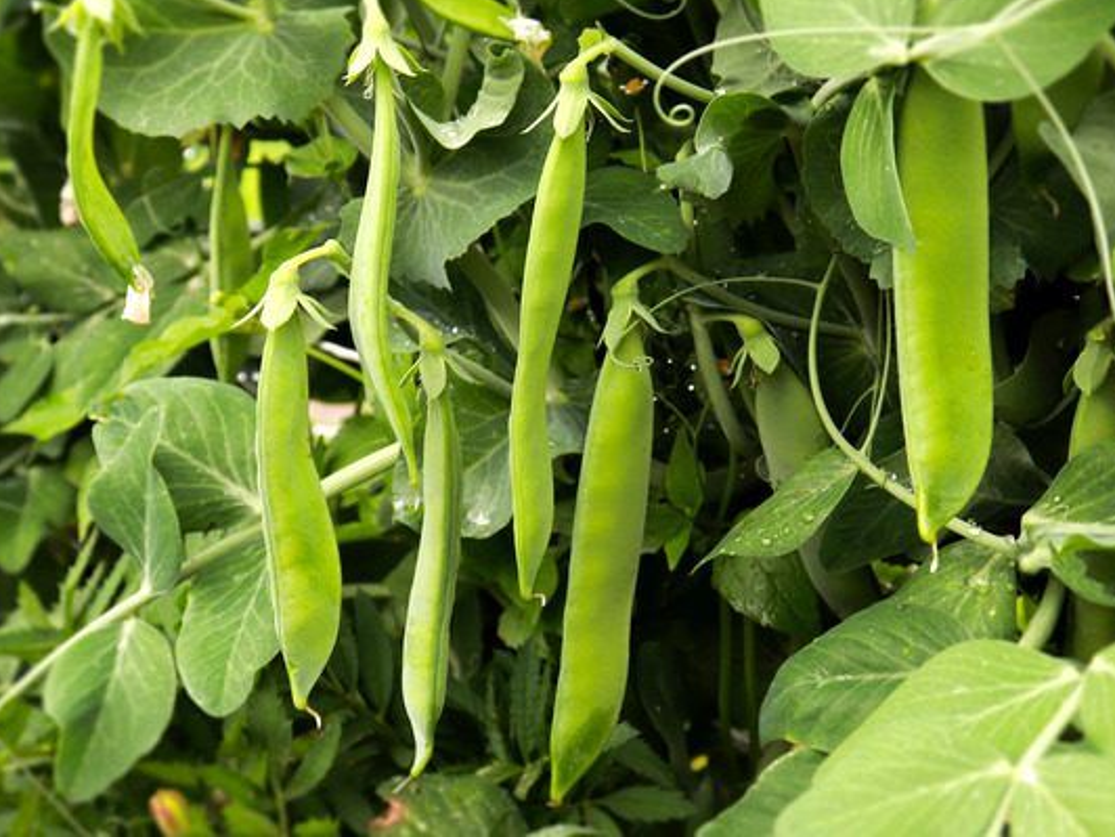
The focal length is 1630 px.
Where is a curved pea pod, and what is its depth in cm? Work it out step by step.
Pixel: (604, 567)
Endpoints: (562, 798), (638, 328)
Apparent span = sqrt((638 - 562)**2 + (798 - 328)**2) = 476 px
Physical span ~ 7.4 cm
Depth = focal length * physical span / apparent span = 1630 * 7.4 / 476 = 25.3 cm
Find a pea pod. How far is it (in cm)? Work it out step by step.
Pixel: (548, 317)
Endpoints: (522, 594), (585, 40)
Apparent span = sqrt((585 - 522)**2 + (594 - 40)**2) = 558 px
Physical span ~ 8.1 cm
Depth = focal length * physical span / apparent span = 1630 * 8.1 / 558 = 23.7 cm
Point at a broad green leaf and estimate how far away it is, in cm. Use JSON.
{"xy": [225, 45], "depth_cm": 28.7}
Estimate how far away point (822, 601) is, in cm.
27.3
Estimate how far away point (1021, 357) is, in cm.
25.8
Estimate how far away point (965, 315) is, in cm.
21.8
